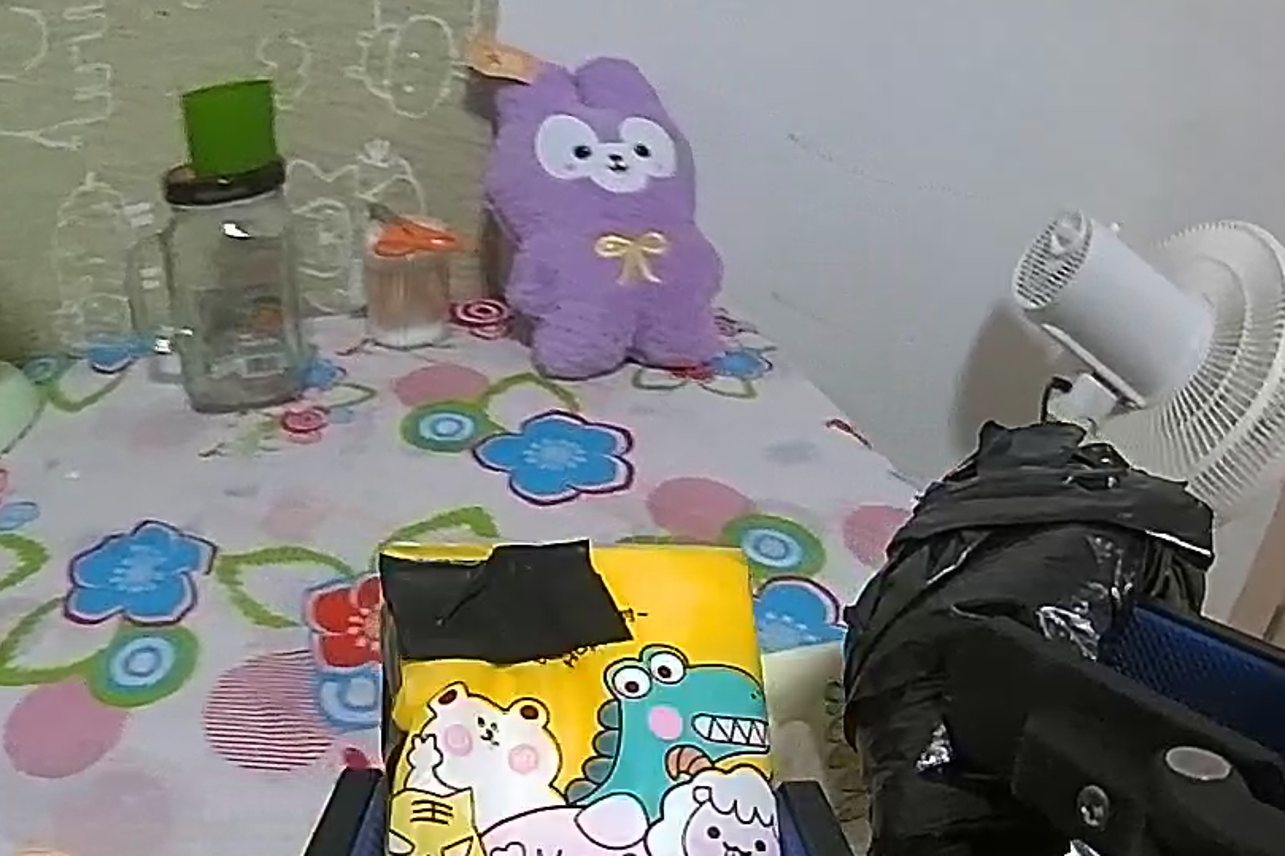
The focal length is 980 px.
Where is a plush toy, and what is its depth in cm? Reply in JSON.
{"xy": [612, 231], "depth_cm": 56.1}
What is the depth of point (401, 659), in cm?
11.5
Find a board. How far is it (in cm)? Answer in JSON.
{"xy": [246, 57], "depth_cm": 55.6}
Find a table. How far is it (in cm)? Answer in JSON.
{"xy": [246, 707], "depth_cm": 35.1}
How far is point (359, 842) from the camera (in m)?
0.099
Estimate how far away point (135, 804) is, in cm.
31.1
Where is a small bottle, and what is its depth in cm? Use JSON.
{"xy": [409, 286], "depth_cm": 58.5}
